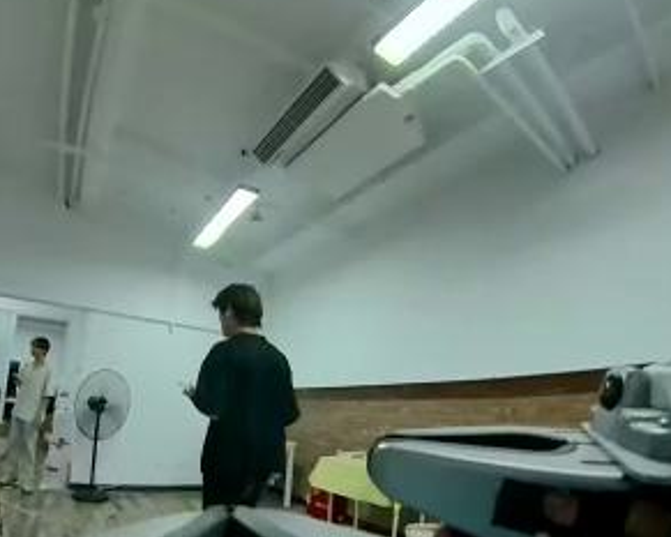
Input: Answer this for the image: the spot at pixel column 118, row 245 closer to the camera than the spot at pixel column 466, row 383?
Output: no
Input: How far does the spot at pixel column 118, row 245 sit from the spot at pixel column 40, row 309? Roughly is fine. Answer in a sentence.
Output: The distance is about 1.9 metres.
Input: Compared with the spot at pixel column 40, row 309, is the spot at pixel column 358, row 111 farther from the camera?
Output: no
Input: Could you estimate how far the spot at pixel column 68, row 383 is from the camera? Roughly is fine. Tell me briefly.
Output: 3.5 metres, roughly.
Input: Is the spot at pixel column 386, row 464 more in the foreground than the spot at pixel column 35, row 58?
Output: yes
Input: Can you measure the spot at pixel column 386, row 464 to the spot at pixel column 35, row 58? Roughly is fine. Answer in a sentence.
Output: They're about 3.3 metres apart.
